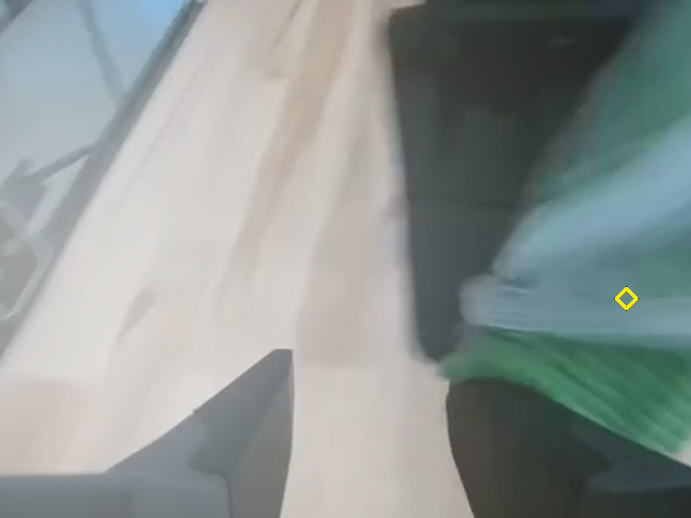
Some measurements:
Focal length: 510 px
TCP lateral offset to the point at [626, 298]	0.040 meters right.
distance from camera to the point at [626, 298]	0.083 meters.
